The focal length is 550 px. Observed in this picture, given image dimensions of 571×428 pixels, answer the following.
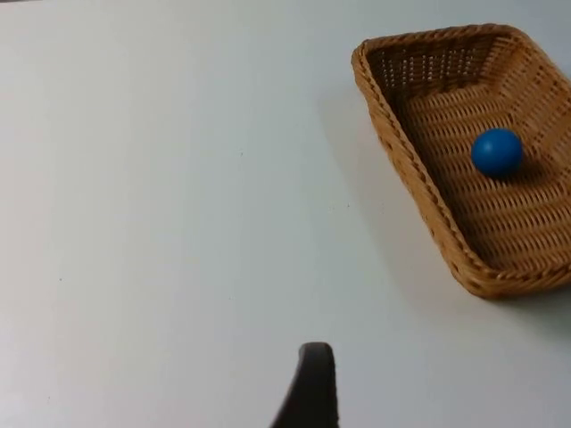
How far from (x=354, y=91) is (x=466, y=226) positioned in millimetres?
213

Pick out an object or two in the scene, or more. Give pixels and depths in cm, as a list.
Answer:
- ball (497, 152): 50.1 cm
- basket (393, 134): 48.7 cm

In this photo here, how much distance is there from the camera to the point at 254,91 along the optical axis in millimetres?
609

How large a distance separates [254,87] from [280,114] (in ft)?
0.172

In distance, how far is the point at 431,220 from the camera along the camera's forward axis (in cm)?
45.5

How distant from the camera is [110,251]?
47.1 cm

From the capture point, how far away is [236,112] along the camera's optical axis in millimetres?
586

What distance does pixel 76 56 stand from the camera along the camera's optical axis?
63.4 centimetres

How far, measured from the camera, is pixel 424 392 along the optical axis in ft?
1.329

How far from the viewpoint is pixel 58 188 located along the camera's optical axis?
512 mm

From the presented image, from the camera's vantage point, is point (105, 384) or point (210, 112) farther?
point (210, 112)

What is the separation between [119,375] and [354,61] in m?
0.358

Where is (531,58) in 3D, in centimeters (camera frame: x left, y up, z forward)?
(-24.7, 16.9, 56.4)

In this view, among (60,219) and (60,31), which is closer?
(60,219)

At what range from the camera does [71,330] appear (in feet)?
1.394

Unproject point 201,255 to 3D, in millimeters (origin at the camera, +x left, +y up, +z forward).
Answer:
(76, -27, 472)

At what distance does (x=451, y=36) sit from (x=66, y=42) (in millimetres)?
437
